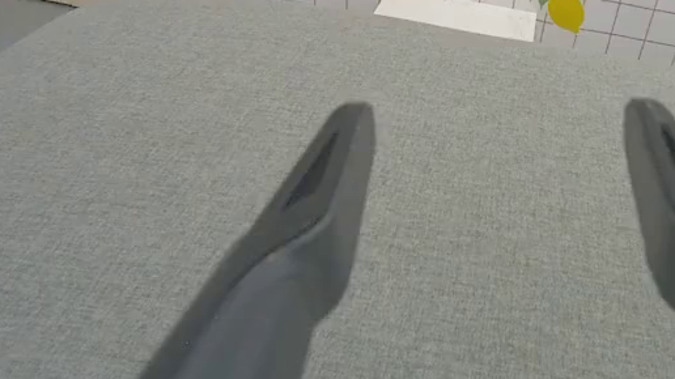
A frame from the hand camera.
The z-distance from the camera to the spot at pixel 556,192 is 0.266 metres.
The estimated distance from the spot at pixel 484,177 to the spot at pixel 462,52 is 0.109 metres.
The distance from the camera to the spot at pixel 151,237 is 0.267 metres.
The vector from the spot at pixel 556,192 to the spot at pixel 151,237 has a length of 0.160 metres.
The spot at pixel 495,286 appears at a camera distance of 0.233 metres.
